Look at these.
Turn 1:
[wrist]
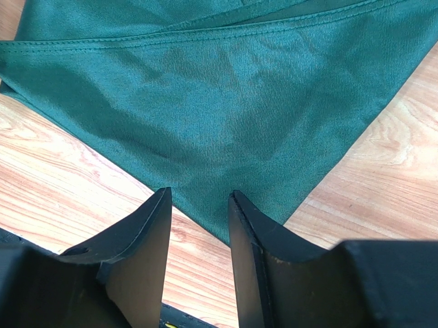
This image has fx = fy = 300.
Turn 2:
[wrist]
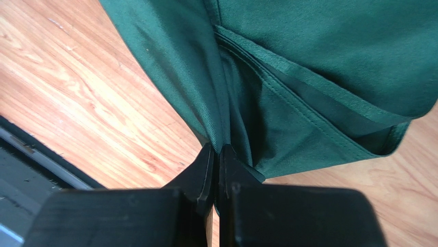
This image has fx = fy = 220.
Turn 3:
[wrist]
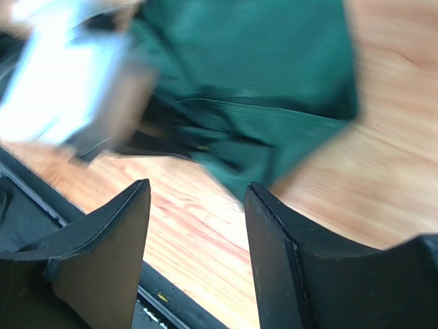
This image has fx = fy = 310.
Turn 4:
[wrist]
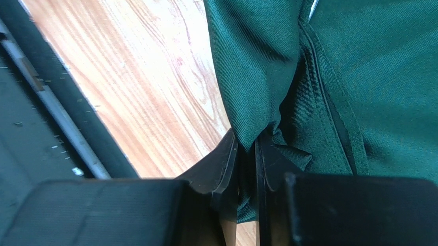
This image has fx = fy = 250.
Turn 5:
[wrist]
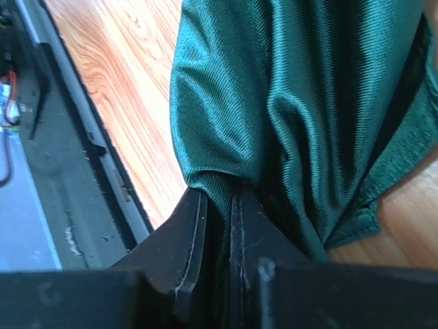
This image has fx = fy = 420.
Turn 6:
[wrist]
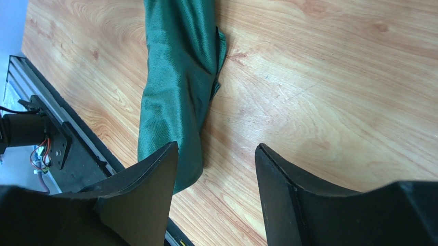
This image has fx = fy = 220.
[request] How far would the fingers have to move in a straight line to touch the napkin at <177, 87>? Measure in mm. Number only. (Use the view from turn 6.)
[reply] 85
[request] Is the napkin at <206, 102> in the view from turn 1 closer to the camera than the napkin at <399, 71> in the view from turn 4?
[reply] Nope
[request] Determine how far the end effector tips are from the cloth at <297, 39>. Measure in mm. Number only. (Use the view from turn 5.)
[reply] 60
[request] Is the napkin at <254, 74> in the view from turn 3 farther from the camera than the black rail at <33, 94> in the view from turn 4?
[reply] Yep
